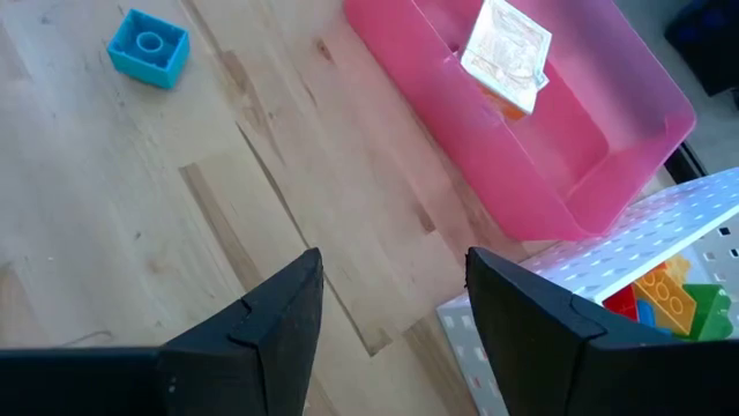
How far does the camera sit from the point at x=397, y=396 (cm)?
22.6 centimetres, roughly.
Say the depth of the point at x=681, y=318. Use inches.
Close to 11.2 inches.
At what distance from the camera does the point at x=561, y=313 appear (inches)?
The point at x=561, y=313 sits about 2.6 inches away.
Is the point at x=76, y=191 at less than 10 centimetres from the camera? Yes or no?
No.
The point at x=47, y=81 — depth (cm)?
Its depth is about 20.9 centimetres.
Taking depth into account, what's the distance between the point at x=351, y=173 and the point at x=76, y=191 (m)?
roughly 0.156 metres
